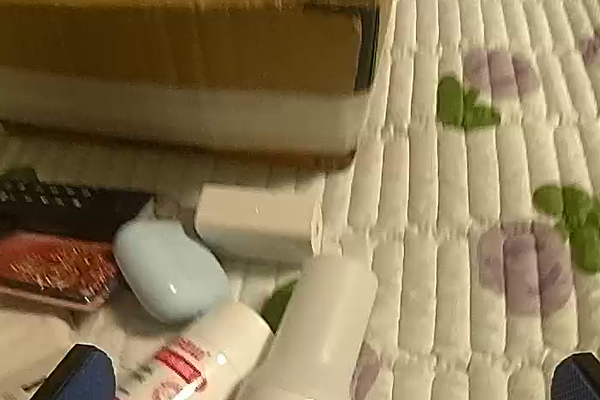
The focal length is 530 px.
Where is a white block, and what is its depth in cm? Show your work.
Location: (260, 220)
Edge pixels: (195, 226), (318, 226)
Apparent size = 318 - 195 = 123 px
Actual size: about 5.4 cm
Depth = focal length * actual size / apparent size = 530 * 5.4 / 123 = 23.3 cm
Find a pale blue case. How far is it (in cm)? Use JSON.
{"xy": [170, 271], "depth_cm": 20.9}
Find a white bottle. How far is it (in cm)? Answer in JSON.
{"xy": [307, 386], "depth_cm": 17.1}
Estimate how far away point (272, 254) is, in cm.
23.4
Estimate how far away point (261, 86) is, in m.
0.210
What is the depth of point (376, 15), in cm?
18.4
